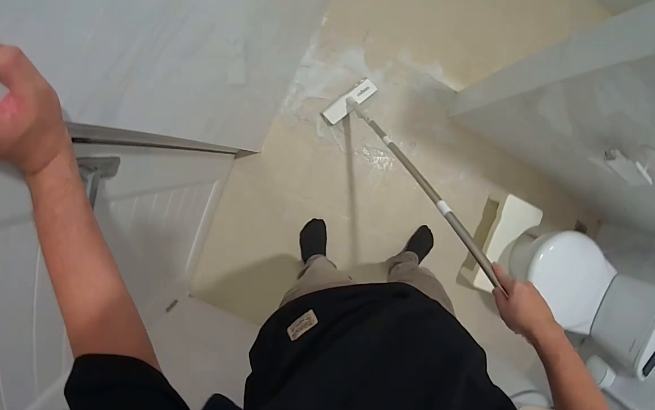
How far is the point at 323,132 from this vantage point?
1.327 meters

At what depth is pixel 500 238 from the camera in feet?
3.972

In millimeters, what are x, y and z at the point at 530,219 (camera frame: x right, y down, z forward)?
(772, 38, 1156)

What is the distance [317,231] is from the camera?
1.379 meters

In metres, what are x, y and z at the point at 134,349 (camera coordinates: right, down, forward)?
(-0.187, 0.137, 0.276)

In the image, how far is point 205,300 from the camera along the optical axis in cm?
141.8

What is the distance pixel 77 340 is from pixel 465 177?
4.563ft

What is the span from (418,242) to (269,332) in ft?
3.154

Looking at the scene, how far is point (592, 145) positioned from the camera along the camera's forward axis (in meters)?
1.152

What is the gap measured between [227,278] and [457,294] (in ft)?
3.218

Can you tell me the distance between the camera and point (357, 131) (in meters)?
1.317

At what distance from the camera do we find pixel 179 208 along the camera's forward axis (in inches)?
38.98

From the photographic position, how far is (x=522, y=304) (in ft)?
1.507

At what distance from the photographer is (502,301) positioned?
20.10 inches

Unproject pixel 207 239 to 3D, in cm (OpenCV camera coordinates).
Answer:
(-49.3, 13.5, 135.8)

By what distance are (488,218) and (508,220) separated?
0.118 meters
